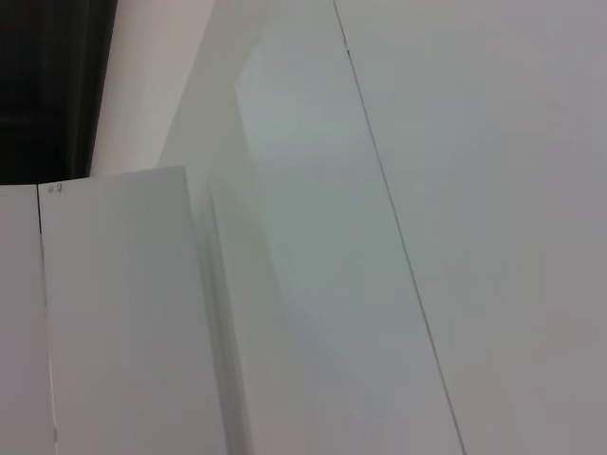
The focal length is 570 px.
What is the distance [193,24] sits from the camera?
1.349 meters

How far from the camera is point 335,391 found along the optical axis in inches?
32.24

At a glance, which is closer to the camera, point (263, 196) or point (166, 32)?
point (263, 196)

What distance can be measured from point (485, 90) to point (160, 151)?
1.375 metres

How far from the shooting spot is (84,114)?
127.29 inches

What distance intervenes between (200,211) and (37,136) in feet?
11.671

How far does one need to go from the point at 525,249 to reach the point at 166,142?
135.8 cm

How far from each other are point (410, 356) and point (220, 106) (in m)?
0.753

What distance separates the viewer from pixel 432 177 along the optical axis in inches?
23.60

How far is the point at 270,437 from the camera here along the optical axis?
1058 millimetres

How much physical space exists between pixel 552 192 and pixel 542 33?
13.1 cm

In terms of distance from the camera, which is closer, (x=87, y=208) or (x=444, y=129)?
(x=444, y=129)

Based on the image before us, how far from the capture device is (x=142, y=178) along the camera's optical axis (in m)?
1.457

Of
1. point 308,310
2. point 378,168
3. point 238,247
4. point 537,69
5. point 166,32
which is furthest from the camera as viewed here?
point 166,32

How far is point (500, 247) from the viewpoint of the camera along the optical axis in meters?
0.524

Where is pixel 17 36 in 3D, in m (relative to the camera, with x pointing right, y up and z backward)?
(-1.860, 1.229, -3.686)

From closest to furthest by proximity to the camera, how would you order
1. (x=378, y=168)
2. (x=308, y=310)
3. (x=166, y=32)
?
(x=378, y=168)
(x=308, y=310)
(x=166, y=32)

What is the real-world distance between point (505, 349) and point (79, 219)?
3.724 feet

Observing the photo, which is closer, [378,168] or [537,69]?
[537,69]

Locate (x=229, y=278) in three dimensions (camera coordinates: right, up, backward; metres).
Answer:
(-0.174, -0.105, -1.236)

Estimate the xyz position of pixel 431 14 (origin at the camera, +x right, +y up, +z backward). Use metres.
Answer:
(0.124, 0.219, -0.591)

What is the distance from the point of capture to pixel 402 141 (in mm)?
642

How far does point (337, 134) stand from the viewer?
0.770m
